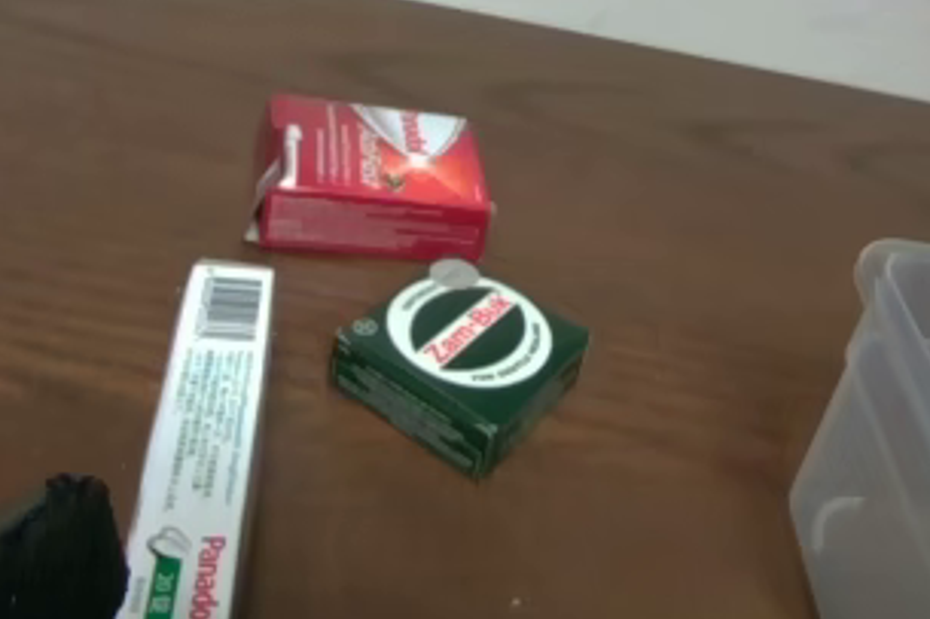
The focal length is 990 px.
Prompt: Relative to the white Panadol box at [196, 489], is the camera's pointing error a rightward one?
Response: Yes.

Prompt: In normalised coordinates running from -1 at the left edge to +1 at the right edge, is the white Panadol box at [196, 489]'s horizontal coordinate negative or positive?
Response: Negative.

